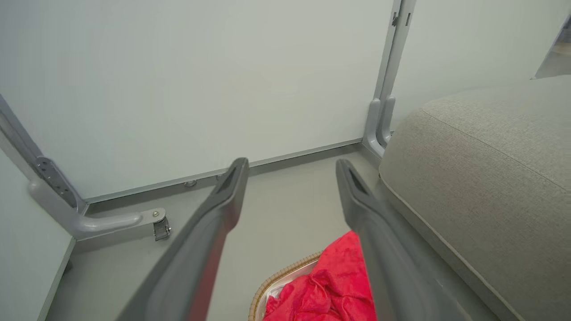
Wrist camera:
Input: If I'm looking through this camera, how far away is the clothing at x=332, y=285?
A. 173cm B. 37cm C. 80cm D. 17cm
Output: B.
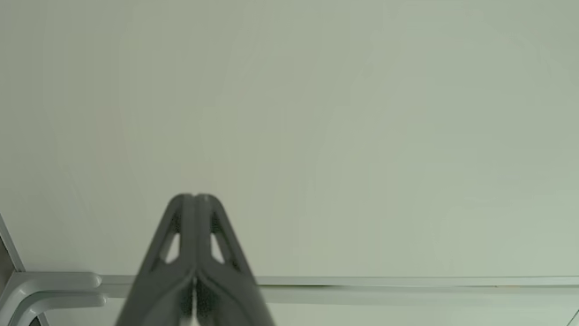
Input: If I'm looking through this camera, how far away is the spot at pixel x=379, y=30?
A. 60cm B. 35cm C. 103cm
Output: A.
